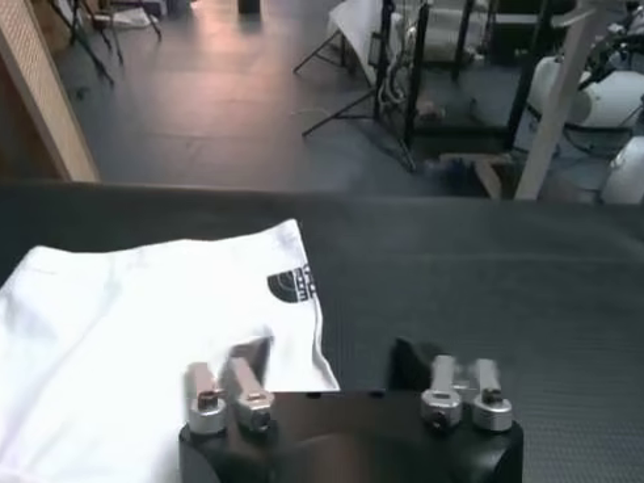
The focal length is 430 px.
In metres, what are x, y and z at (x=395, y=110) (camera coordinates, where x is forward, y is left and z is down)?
(2.325, -0.392, -0.697)

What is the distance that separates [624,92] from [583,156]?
14.79 inches

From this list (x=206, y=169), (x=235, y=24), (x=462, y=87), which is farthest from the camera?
(x=235, y=24)

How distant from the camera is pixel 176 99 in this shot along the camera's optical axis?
8.670ft

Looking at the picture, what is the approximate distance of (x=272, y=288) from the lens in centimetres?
25.6

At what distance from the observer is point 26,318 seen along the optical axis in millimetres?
234

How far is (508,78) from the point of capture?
290.9cm

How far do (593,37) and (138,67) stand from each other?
2.88 meters

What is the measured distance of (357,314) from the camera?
9.58 inches

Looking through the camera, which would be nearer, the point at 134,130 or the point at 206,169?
the point at 206,169

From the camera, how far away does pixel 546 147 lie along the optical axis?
1.37 meters

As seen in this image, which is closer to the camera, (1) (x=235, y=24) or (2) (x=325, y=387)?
(2) (x=325, y=387)

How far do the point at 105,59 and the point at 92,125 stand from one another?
116.2 centimetres

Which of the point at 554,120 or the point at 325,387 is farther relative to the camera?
the point at 554,120

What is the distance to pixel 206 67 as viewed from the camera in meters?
3.10

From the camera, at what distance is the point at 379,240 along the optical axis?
0.29 metres

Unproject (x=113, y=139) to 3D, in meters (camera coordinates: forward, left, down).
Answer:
(2.220, 1.084, -0.527)

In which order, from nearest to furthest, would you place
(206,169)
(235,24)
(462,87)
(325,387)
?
(325,387) → (206,169) → (462,87) → (235,24)

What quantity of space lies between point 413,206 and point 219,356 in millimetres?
182

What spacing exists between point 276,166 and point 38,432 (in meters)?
1.87

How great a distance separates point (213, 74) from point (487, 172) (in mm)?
2031

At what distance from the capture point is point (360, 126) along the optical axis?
231.0cm

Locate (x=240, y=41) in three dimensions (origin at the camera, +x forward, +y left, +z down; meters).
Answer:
(3.598, 0.679, -1.666)
